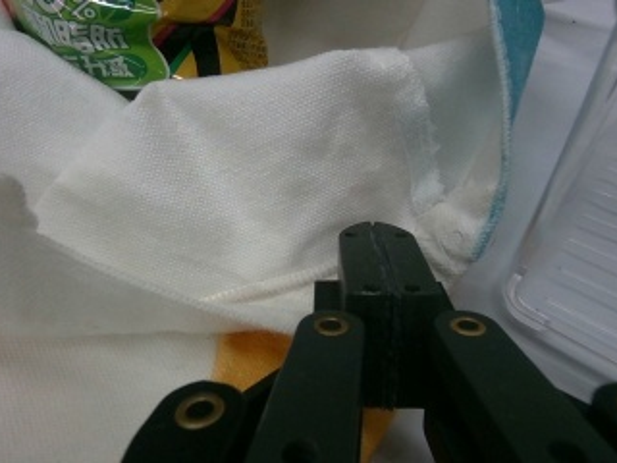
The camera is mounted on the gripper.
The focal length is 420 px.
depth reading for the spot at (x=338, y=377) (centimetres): 6
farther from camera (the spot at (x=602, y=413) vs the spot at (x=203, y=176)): spot at (x=203, y=176)
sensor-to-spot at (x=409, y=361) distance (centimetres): 8
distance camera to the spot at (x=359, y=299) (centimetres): 8
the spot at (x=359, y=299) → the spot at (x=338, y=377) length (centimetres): 2
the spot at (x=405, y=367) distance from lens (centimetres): 8
